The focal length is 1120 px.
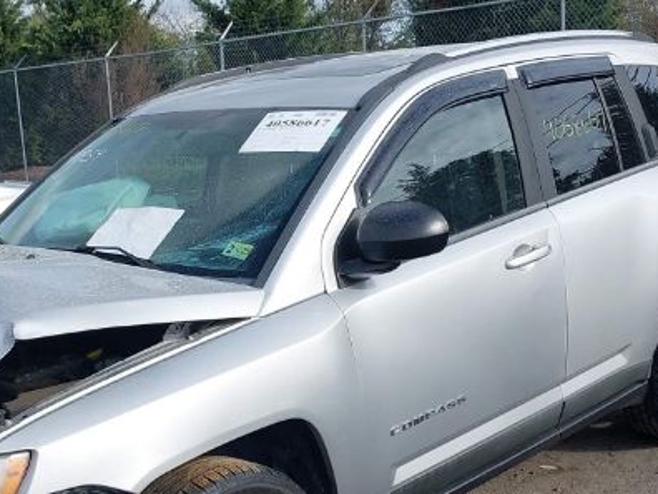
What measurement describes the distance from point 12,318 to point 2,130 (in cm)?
1871

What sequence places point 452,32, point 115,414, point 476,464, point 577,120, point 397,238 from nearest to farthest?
point 115,414 < point 397,238 < point 476,464 < point 577,120 < point 452,32

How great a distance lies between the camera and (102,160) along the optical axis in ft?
14.0

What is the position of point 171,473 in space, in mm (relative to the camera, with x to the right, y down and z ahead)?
(-398, 573, 2796)

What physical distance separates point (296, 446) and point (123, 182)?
131 centimetres

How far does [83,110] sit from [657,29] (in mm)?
9072

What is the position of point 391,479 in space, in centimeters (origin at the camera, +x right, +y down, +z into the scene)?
(19, 71, 341)

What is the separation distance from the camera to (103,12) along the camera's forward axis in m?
24.4

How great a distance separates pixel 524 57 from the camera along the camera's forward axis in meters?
4.35

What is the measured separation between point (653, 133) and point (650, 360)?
37.9 inches

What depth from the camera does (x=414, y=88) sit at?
3796mm

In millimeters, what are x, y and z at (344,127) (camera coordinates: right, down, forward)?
(47, -379, 3608)

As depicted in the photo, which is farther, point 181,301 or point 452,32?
point 452,32

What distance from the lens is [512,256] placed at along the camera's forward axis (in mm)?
3874

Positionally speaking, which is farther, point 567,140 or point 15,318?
point 567,140

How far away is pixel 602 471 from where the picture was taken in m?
4.86

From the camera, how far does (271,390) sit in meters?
2.99

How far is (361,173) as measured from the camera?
11.5 ft

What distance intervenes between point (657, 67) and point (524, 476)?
74.4 inches

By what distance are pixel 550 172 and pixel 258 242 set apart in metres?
1.37

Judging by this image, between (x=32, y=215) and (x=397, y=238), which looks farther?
(x=32, y=215)

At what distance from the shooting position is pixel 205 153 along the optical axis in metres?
3.84

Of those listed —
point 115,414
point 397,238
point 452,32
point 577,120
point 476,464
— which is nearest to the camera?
point 115,414
